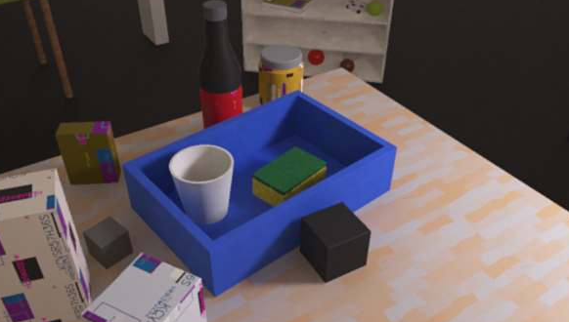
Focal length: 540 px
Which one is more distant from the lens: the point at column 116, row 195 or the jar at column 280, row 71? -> the jar at column 280, row 71
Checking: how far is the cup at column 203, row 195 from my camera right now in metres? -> 0.665 m
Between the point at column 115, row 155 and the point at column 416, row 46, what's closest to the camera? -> the point at column 115, row 155
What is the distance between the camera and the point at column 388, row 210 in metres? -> 0.736 m
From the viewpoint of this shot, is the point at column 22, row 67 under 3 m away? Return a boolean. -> true
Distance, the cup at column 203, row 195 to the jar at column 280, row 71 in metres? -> 0.302 m
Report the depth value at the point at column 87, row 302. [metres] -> 0.577 m
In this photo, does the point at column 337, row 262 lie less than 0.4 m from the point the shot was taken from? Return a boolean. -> false
